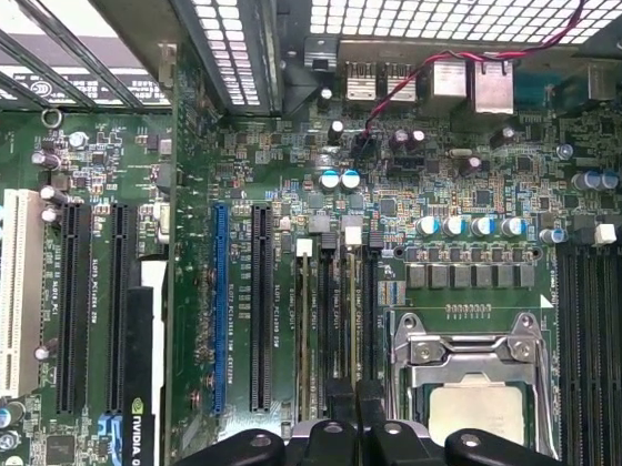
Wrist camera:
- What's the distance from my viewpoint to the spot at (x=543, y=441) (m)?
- 0.197 metres
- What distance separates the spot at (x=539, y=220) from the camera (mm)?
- 206 millimetres
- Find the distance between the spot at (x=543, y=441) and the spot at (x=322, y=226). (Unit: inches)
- 5.6 inches
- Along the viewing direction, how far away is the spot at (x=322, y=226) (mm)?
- 200 millimetres
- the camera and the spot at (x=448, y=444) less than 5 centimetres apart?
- No
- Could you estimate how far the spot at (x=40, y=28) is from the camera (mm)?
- 132 millimetres
